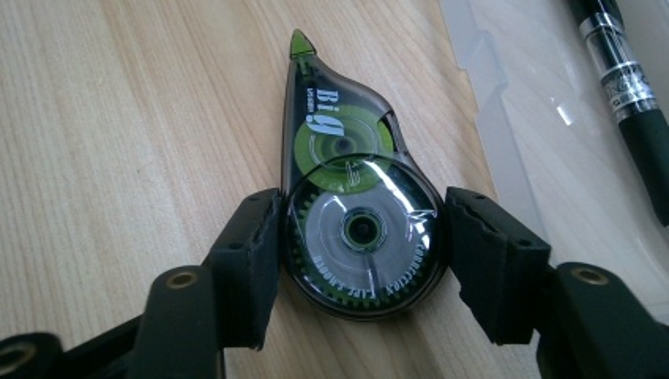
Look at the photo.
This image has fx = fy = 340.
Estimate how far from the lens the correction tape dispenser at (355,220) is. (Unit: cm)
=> About 8.4 cm
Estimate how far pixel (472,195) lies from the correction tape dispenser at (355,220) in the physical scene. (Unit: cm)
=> About 3.1 cm
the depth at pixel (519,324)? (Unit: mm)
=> About 70 mm
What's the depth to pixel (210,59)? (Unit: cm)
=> About 13.1 cm
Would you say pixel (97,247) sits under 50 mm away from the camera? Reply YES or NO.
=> NO
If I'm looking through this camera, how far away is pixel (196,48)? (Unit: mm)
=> About 133 mm
